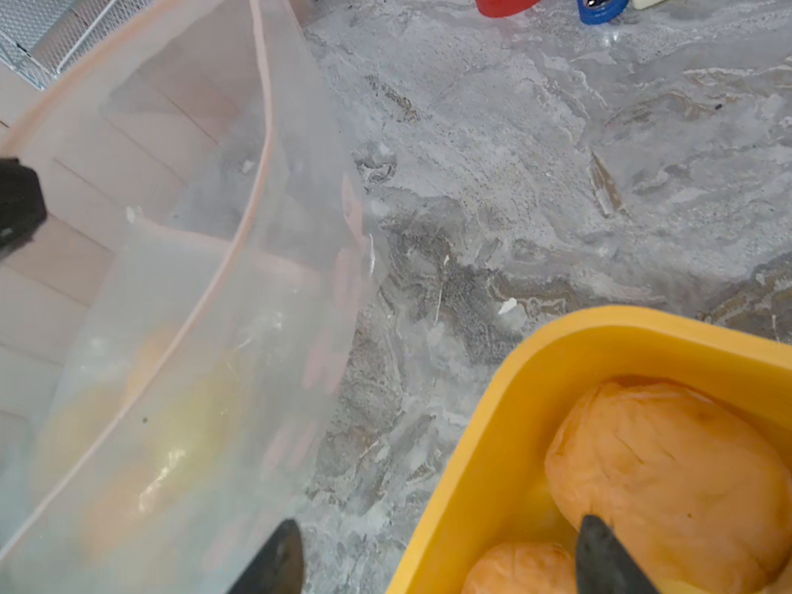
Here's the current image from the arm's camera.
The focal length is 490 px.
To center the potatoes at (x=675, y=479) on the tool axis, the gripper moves 0.078 metres to the right and 0.048 metres down.
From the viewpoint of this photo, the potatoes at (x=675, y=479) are 0.168 metres away.
